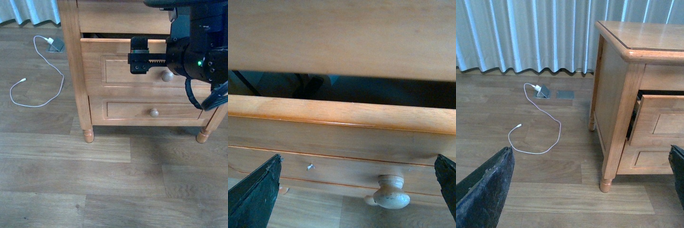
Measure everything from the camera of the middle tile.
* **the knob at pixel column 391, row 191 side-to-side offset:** right 2.4cm
